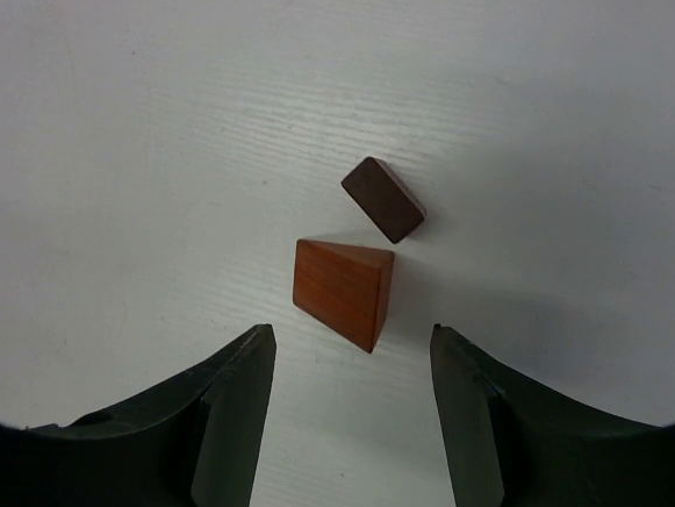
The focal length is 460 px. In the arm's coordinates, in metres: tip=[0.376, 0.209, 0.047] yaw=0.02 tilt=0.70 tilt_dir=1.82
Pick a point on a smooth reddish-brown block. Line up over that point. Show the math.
Smooth reddish-brown block: pixel (343, 279)
Going straight down, the gripper lands at: (356, 325)
Offset right in the picture: about -0.007 m
Offset up in the picture: about 0.014 m
Picture right, in the arm's axes = (cos(yaw), sin(yaw)) = (cos(0.02), sin(0.02)) = (1.000, 0.020)
Picture up, in the arm's axes = (-sin(yaw), cos(yaw)) = (-0.020, 1.000)
Move = offset right * picture right + offset up * picture up = -0.007 * (1.000, 0.020) + 0.014 * (-0.020, 1.000) = (-0.007, 0.014) m
Goal = tip + move = (0.376, 0.209) + (-0.007, 0.014) = (0.369, 0.223) m
Distance to move = sqrt((-0.007)^2 + 0.014^2) = 0.016 m
Already lined up (within 0.02 m)? 0.016 < 0.02, so yes
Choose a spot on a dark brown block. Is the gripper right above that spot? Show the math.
Dark brown block: pixel (373, 185)
Going straight down, the gripper lands at: (356, 325)
Offset right in the picture: about 0.006 m
Offset up in the picture: about 0.048 m
Picture right, in the arm's axes = (cos(yaw), sin(yaw)) = (cos(0.02), sin(0.02)) = (1.000, 0.020)
Picture up, in the arm's axes = (-sin(yaw), cos(yaw)) = (-0.020, 1.000)
Move = offset right * picture right + offset up * picture up = 0.006 * (1.000, 0.020) + 0.048 * (-0.020, 1.000) = (0.005, 0.048) m
Goal = tip + move = (0.376, 0.209) + (0.005, 0.048) = (0.381, 0.257) m
Distance to move = sqrt(0.005^2 + 0.048^2) = 0.048 m
Lined up (within 0.02 m)? 0.048 >= 0.02, so no
